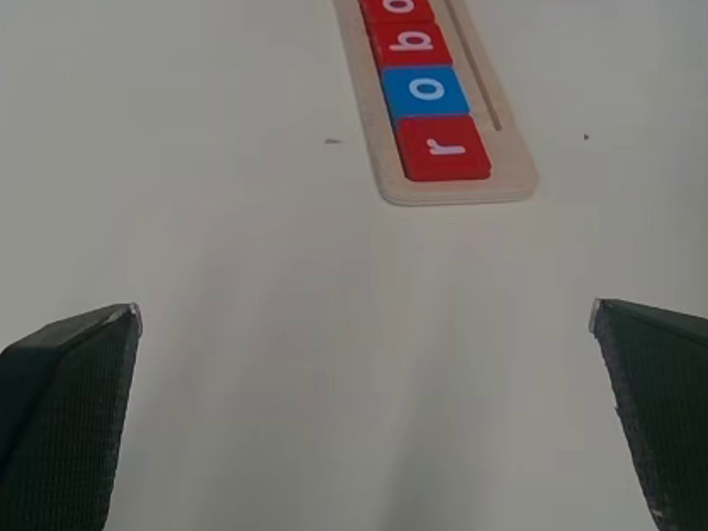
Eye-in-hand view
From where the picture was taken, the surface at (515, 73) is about 31.1 cm away.
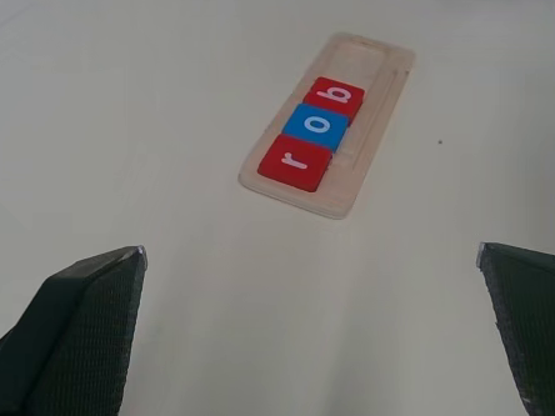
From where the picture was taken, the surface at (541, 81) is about 36.0 cm away.
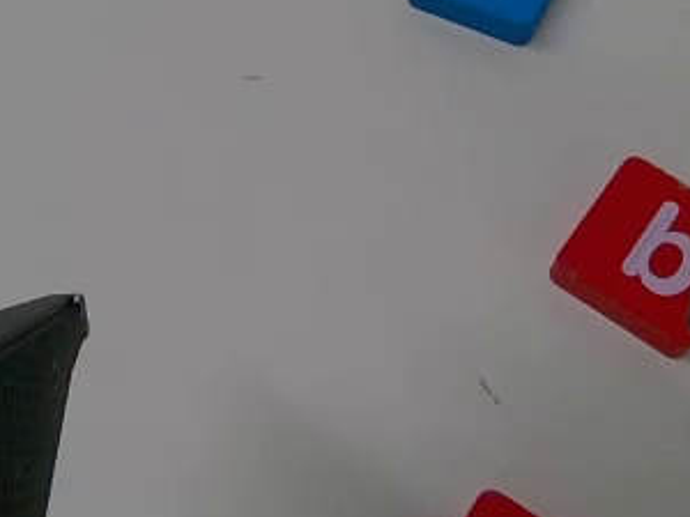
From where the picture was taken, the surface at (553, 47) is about 24.2 cm away.
